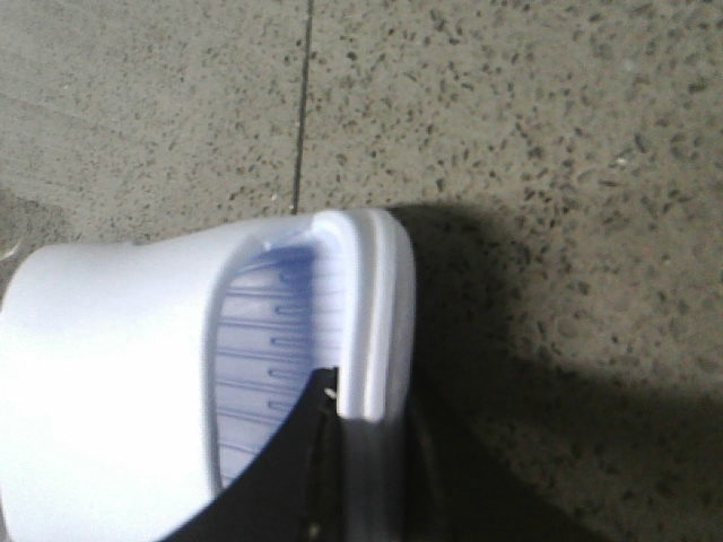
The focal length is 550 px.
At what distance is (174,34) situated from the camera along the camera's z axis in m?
0.241

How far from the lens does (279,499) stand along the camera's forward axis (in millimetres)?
69

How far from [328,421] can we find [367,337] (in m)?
0.017

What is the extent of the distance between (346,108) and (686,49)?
0.293 ft

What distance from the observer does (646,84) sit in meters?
0.113

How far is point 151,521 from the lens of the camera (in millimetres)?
121

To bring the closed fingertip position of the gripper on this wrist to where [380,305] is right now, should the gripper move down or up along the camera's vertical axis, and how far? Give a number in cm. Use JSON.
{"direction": "up", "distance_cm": 2.3}

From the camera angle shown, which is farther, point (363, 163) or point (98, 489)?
point (363, 163)

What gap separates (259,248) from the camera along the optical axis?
122 millimetres

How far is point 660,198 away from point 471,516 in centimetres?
7.5

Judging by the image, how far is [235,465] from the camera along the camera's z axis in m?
0.138

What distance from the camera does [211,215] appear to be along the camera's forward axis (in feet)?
0.669

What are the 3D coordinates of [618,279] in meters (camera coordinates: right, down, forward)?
(0.052, 0.004, 0.111)

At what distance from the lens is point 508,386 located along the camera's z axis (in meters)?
0.122

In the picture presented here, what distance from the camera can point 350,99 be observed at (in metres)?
0.167

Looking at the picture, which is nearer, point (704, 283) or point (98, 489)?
point (704, 283)

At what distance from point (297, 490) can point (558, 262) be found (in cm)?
7.5

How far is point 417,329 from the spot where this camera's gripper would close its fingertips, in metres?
0.029

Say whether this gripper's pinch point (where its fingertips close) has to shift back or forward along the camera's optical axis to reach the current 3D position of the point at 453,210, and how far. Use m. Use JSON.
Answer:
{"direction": "forward", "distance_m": 0.021}

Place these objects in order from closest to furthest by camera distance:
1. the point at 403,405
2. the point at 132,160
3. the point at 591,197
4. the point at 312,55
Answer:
the point at 403,405, the point at 591,197, the point at 312,55, the point at 132,160

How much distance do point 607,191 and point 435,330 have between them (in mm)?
50

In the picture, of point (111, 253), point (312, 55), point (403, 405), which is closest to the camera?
point (403, 405)

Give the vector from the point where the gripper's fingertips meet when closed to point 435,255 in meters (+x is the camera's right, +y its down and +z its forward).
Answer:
(0.016, -0.032, 0.023)

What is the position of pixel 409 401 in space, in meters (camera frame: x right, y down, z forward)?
(0.009, 0.025, 0.096)

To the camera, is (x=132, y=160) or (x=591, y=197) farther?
(x=132, y=160)

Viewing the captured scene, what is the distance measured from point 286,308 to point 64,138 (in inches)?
8.91

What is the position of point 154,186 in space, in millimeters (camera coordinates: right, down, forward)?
(-85, -30, 233)
